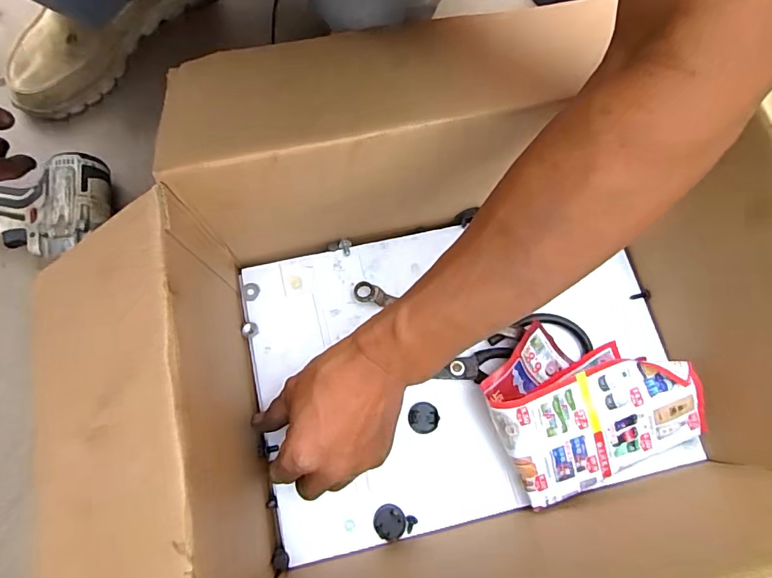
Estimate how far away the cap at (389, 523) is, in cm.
38.2
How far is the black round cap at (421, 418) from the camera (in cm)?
40.3
